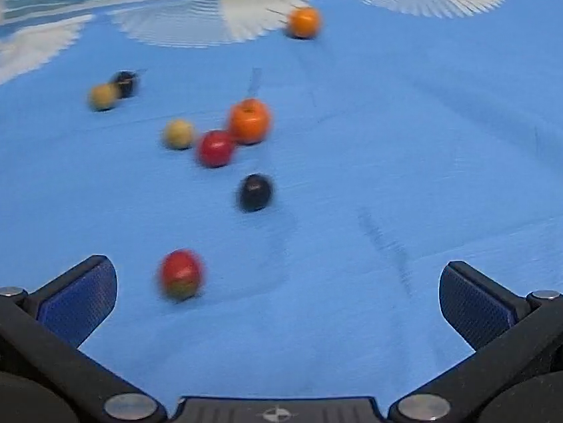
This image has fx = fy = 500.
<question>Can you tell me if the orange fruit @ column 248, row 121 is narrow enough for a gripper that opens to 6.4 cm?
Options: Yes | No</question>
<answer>Yes</answer>
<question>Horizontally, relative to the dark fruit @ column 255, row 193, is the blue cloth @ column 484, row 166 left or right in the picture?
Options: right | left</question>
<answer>right</answer>
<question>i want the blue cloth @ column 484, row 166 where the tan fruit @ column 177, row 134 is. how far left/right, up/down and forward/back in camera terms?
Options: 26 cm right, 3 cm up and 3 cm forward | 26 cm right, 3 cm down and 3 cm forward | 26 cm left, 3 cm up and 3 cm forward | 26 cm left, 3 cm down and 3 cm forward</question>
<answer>26 cm left, 3 cm up and 3 cm forward</answer>
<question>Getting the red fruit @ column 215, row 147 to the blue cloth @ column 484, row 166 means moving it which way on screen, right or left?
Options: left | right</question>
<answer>right</answer>
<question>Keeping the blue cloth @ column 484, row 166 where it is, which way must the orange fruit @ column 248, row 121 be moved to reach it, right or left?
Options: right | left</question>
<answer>right</answer>
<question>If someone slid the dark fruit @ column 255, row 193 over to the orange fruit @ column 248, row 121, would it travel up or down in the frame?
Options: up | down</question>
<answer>up</answer>
